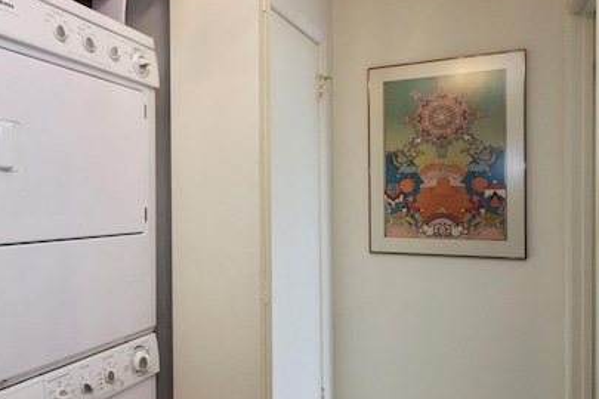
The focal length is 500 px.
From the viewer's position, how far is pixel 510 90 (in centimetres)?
257

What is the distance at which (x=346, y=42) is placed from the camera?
284 cm

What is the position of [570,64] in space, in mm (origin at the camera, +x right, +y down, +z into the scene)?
(1200, -608, 2444)

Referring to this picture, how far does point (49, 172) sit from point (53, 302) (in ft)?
1.03

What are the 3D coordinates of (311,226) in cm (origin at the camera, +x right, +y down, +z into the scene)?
(5, 14, 256)

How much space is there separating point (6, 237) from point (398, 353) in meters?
2.21

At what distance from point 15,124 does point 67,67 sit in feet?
0.76

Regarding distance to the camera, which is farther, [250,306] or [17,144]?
[250,306]

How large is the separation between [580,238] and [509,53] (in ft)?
3.03

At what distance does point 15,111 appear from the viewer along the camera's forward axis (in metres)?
1.03

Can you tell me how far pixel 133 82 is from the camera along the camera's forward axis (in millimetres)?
1424

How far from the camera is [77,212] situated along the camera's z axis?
1209mm

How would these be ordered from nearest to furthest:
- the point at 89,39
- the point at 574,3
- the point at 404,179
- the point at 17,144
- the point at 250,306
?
the point at 17,144 → the point at 89,39 → the point at 250,306 → the point at 574,3 → the point at 404,179

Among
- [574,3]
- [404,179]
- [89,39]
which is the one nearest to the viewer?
[89,39]

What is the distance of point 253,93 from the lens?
1451 millimetres

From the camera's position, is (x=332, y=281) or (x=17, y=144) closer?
(x=17, y=144)

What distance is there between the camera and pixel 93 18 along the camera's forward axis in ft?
4.17

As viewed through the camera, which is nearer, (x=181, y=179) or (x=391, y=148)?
(x=181, y=179)

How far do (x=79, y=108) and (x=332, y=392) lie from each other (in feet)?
7.16

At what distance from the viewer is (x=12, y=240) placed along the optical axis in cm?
102

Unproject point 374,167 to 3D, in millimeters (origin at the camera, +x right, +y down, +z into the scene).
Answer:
(394, -170, 2773)

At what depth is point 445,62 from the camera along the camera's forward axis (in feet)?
8.72

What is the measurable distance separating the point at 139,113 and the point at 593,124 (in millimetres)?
1960
